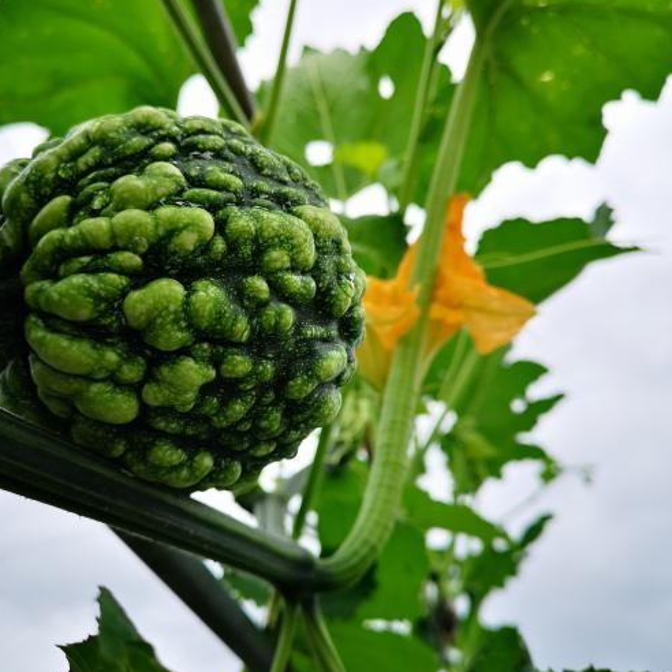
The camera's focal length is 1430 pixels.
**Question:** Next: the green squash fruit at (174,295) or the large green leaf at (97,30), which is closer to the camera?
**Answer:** the green squash fruit

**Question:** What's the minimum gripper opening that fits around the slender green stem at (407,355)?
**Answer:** 1.5 centimetres

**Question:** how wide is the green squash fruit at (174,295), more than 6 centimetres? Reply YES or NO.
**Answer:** YES

